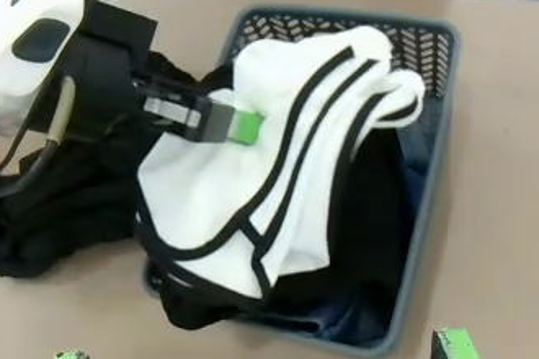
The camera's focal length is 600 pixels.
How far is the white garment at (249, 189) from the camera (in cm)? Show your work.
Real size ~ 22.2 cm
Edge pixels: (193, 283), (345, 31)
Size in the image = sqrt((345 - 193)**2 + (283 - 31)**2) = 294 px
Distance = focal length * real size / size in the image = 600 * 22.2 / 294 = 45.3 cm
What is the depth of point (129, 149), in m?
0.62
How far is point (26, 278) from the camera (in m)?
0.68
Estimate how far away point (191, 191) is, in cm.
44.2
